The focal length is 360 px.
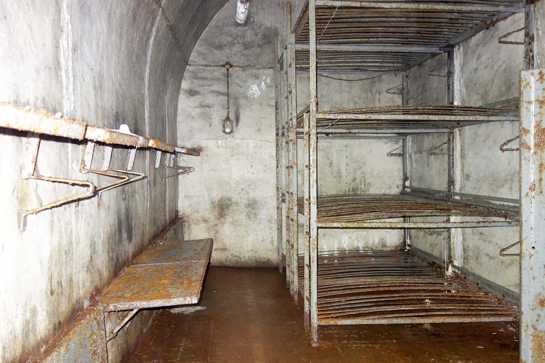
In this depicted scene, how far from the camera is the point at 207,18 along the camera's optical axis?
17.9ft

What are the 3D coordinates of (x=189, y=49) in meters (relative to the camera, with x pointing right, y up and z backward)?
(-1.27, 2.03, -5.49)

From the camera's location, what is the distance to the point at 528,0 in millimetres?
3432

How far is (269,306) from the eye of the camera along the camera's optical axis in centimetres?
450

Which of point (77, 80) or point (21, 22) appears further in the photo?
point (77, 80)

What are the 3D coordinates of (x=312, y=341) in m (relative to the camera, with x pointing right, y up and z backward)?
(0.40, -1.60, -3.58)

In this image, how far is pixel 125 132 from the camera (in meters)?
2.22

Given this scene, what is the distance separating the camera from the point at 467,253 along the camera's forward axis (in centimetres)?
452

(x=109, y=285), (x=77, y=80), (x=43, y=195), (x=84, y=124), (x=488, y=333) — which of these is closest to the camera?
(x=84, y=124)

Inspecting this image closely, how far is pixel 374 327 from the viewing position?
12.7 ft

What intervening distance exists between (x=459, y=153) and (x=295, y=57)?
2577 mm

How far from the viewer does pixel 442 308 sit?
3.77 meters

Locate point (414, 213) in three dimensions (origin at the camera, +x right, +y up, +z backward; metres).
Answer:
(1.36, -0.31, -3.42)

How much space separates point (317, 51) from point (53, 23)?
3.53 m

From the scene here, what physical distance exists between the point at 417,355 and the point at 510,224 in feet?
5.15

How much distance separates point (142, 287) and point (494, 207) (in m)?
3.69

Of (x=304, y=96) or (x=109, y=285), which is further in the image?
(x=304, y=96)

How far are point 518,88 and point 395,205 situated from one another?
1.70 meters

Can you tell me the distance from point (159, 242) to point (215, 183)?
204cm

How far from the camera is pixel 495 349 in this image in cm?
333

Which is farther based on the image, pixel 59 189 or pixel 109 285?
pixel 109 285

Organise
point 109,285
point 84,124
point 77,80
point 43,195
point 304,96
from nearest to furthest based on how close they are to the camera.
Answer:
point 84,124 → point 43,195 → point 77,80 → point 109,285 → point 304,96

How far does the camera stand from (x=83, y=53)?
2.18 metres
